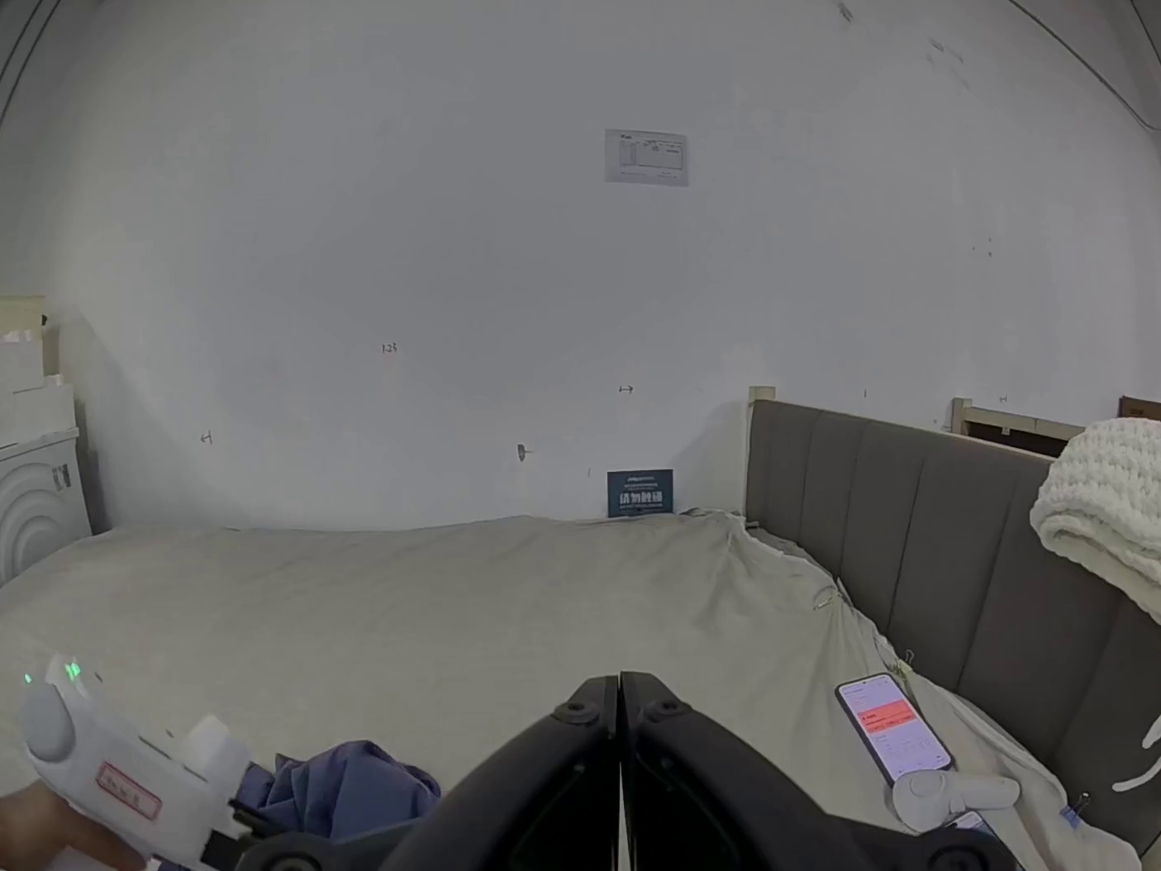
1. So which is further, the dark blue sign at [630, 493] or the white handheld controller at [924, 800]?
dark blue sign
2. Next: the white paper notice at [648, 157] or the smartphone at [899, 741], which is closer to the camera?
smartphone
